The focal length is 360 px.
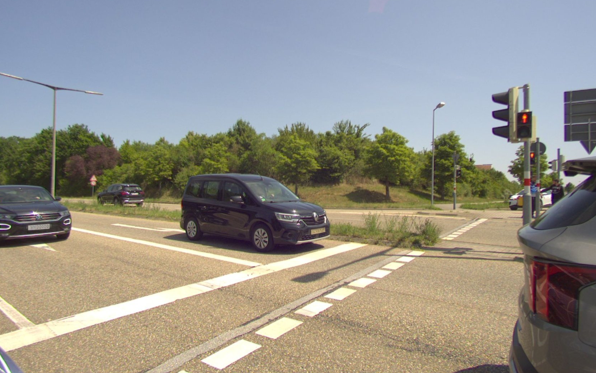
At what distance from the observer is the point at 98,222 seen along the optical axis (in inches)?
581

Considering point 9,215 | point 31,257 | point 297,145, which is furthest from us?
point 297,145

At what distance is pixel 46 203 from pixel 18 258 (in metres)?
3.02

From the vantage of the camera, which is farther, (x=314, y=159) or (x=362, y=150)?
(x=362, y=150)

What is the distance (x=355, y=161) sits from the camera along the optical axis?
4224 cm

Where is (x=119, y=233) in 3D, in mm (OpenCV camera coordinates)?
(-5778, 1474, 11396)

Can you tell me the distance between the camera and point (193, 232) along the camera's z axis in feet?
31.7

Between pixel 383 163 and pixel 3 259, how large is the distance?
101ft

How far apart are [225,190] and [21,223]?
5189 millimetres

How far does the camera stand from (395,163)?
35739 millimetres

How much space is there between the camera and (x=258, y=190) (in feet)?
31.9

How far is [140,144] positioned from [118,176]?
52.1 ft

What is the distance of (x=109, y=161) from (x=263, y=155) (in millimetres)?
30851

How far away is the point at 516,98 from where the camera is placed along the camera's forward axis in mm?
7846

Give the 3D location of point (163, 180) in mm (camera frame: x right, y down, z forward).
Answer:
(-17953, -831, 47231)

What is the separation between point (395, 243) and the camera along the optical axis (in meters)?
8.68

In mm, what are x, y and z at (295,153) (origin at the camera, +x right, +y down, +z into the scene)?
(-239, -3064, 34161)

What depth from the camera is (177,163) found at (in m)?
45.1

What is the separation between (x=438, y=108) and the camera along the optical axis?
85.4 feet

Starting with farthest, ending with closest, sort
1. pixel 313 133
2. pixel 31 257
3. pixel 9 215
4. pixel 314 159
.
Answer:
pixel 313 133
pixel 314 159
pixel 9 215
pixel 31 257

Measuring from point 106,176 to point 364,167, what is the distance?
4061 cm

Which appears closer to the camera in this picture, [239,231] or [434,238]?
[239,231]

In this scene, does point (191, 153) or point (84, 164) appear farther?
point (84, 164)
